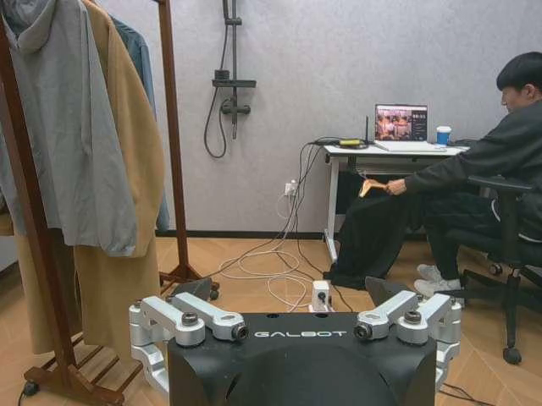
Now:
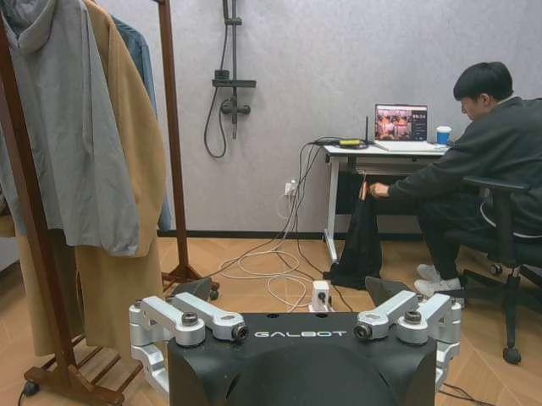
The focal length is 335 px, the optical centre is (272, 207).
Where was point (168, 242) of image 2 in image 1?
[168, 242]
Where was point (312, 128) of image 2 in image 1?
[312, 129]
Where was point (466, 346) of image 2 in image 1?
[466, 346]
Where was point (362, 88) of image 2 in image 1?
[362, 88]
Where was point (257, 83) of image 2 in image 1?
[257, 83]
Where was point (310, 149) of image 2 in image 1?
[310, 149]
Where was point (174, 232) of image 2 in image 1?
[173, 232]
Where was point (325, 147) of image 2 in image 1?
[325, 147]
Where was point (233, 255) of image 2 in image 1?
[233, 255]
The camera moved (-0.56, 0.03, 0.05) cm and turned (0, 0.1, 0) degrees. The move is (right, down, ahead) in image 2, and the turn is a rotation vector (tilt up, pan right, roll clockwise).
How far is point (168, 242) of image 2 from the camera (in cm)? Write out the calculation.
Same point in image 1: (168, 242)
Lens distortion: small
Without the rotation = (168, 242) rotated by (0, -0.1, 0) degrees = (167, 242)
Parallax in x = 167 - 168 = -1 px, too small to triangulate
Estimated depth ≈ 245.1 cm
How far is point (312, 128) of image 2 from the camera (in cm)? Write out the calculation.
Same point in image 1: (312, 129)
Lens distortion: small
Without the rotation = (312, 129) rotated by (0, -0.1, 0) degrees = (311, 129)
Parallax in x = 311 - 312 = -1 px, too small to triangulate
Estimated depth ≈ 229.8 cm
